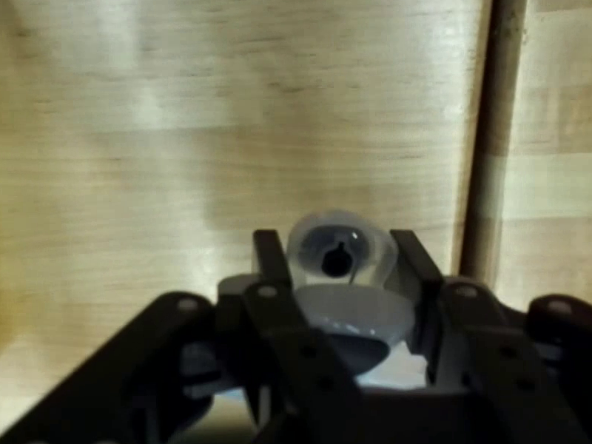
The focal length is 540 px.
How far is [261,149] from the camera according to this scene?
0.212m

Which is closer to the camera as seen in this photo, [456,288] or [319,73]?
[456,288]

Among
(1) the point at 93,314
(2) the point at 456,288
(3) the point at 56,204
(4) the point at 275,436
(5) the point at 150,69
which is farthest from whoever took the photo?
(1) the point at 93,314

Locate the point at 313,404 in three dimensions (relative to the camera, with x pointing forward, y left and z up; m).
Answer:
(0.085, -0.003, -0.028)

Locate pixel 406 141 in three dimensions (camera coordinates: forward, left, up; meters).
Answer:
(0.214, -0.042, 0.031)

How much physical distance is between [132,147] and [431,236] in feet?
0.419

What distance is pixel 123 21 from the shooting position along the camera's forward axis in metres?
0.189

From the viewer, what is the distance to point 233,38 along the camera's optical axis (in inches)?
7.63

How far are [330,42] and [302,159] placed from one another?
0.045 m

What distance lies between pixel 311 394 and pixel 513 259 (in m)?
0.176

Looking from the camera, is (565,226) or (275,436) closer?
(275,436)

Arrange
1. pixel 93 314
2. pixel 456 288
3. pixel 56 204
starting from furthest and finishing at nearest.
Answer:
pixel 93 314 > pixel 56 204 > pixel 456 288

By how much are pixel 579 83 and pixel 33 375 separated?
26.6cm

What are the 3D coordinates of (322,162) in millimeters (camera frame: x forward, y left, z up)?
(216, -10, 24)

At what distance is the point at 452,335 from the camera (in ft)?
0.404

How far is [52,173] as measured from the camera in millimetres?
211

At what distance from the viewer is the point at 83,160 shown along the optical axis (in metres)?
0.210

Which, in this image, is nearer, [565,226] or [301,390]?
[301,390]

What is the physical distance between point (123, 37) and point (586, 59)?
0.166 m

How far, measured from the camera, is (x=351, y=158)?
216 mm

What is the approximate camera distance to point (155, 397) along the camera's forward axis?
0.335ft

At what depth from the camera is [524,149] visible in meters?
0.218

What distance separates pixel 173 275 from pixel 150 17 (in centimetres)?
10.7
